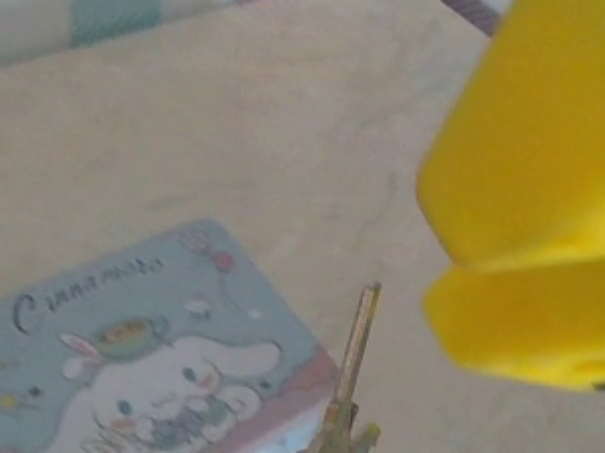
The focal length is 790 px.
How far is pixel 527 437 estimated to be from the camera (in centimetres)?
48.0

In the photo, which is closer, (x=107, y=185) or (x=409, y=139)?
(x=107, y=185)

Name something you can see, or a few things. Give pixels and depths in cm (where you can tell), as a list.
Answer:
- small silver key (351, 369)
- pastel picture-lidded tin box (123, 385): 36.5 cm

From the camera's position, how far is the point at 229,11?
0.732 m

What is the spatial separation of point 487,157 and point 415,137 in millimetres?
578

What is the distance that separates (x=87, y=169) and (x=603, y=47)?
513 millimetres

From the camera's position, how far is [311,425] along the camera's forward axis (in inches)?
15.96

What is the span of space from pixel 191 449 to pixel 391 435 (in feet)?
0.499

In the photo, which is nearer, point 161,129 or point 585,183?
point 585,183

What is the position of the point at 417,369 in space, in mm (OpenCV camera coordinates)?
(73, 91, 498)

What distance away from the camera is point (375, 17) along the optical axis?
778mm

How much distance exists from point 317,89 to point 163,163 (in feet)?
0.549

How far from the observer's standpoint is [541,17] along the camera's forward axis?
0.281 ft

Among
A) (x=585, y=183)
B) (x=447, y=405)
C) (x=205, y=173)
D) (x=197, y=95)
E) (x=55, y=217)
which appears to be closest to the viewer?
(x=585, y=183)

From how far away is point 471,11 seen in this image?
873mm

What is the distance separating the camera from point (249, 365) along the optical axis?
387 millimetres

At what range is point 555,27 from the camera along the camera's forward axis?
8.4 cm

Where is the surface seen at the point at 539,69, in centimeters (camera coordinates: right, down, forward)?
(2.6, -1.7, 8.6)
